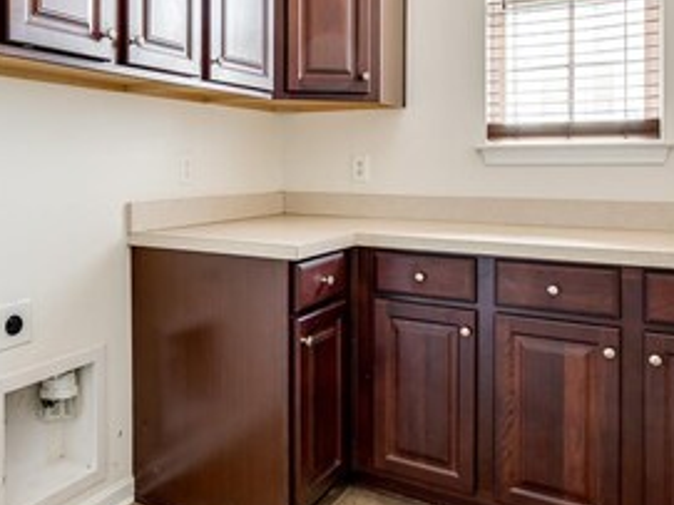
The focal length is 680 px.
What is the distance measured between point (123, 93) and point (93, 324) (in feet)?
2.55

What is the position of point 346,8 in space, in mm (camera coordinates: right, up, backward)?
(33, 936, -2517)

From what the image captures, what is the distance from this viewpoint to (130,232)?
226 cm

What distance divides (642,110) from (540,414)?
1.14 m

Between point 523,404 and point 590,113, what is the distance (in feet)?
3.63

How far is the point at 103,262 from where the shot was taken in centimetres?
217

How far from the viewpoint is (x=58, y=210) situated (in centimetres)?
196

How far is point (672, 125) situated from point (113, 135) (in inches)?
75.9

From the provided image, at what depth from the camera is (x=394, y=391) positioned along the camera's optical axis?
2.43 m

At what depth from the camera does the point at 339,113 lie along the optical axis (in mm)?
3019

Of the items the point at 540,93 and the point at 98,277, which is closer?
the point at 98,277

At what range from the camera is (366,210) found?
3000 mm

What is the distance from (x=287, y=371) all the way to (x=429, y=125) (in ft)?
4.21

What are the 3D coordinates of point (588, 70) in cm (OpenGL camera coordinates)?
(91, 69, -262)

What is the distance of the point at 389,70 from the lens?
2718mm

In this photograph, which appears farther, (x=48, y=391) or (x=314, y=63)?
(x=314, y=63)

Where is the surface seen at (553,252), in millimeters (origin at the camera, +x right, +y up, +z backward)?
(615, 18, -2143)

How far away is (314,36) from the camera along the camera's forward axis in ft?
8.22

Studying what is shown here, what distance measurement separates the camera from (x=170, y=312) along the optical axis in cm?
225

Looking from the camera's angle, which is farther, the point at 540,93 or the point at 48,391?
the point at 540,93

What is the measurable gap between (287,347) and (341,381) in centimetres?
40
